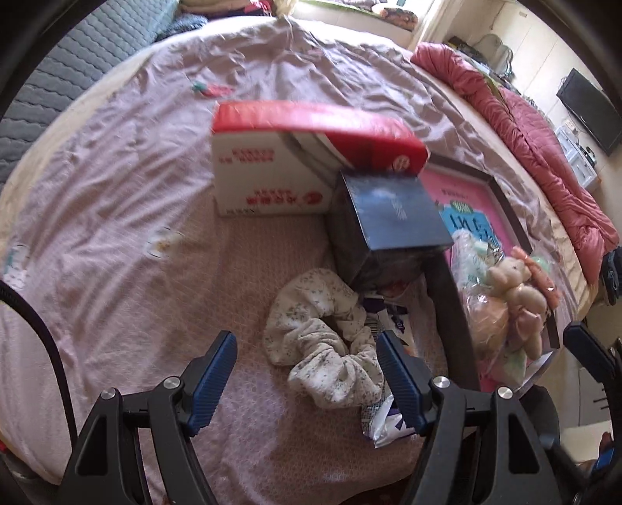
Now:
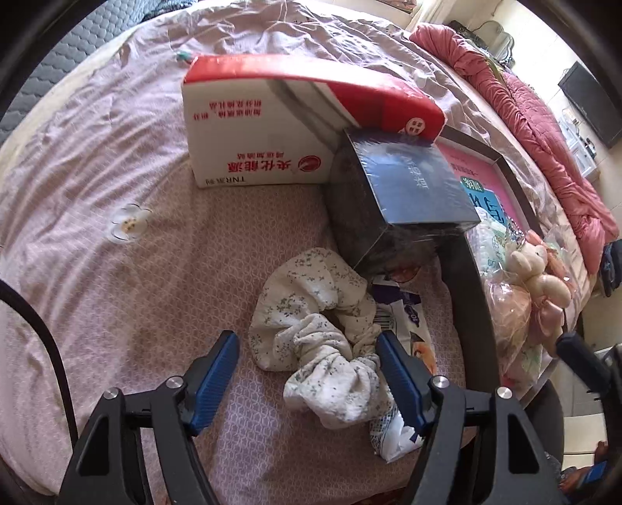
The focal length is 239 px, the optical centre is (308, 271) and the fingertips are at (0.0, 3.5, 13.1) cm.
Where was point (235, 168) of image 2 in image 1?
[252, 202]
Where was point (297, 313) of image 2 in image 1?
[301, 318]
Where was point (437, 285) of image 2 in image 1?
[423, 298]
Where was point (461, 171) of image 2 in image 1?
[451, 196]
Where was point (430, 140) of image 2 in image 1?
[414, 174]
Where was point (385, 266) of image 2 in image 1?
[376, 282]
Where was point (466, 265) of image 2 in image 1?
[447, 281]
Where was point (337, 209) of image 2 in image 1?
[336, 235]
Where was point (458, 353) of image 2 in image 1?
[441, 357]
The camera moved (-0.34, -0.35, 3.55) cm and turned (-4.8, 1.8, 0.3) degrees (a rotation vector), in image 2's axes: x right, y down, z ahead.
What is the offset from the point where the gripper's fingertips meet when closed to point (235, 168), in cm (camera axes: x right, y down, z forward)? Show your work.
In image 1: (252, 202)
Lens distortion: too large to triangulate
Depth ≈ 14.0 cm
Right of the camera ≈ -4.7 cm
Down from the camera ≈ -6.7 cm
Offset = (right, down, depth) - fingertips = (-4.7, -6.7, 14.0) - (0.0, 3.5, 13.1) = (-4.7, -10.2, 0.9) cm
Would closing now pinch that exact spot? no
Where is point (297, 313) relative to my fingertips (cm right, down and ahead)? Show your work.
In image 1: (301, 318)
Lens distortion: small
With the camera's turn undone = (301, 318) rotated by (4.8, -1.8, -0.3) degrees = (294, 298)
Disparity in y = 298 - 313 = -15 px
Pixels from centre = 298 - 271 = 27 px
Depth = (focal length * move down - pixels from centre * move ahead) / disparity = (239 * (-0.35) - 27 * 3.55) / (-15) = (-83.65 - 95.85) / (-15) = -179.5 / (-15) = 12.0 cm
Right of the camera = (x - centre x) * depth / focal length = (297 - 308) * 12.0 / 239 = -0.6 cm
Down from the camera = (y - centre y) * depth / focal length = (313 - 271) * 12.0 / 239 = 2.1 cm
Offset = (right, down, depth) - fingertips = (-0.6, 2.1, 12.0) - (0.0, 3.5, 13.1) = (-0.6, -1.4, -1.1) cm
Would closing now pinch that exact spot? maybe
